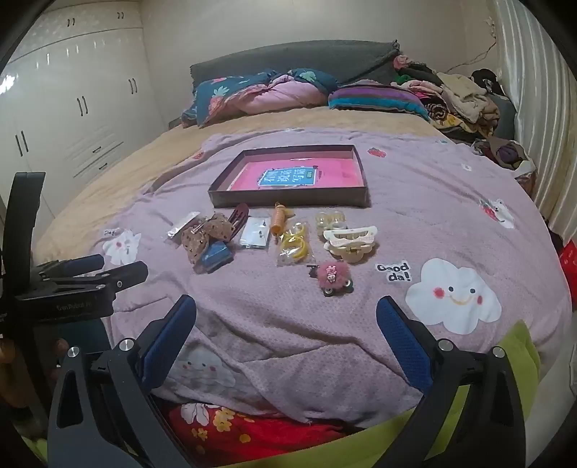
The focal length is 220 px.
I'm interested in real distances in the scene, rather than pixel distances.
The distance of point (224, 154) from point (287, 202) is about 39.4 cm.
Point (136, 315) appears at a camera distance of 27.0 cm.
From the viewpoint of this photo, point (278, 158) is 57.8 cm away.
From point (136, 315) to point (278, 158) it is 50.2 cm.
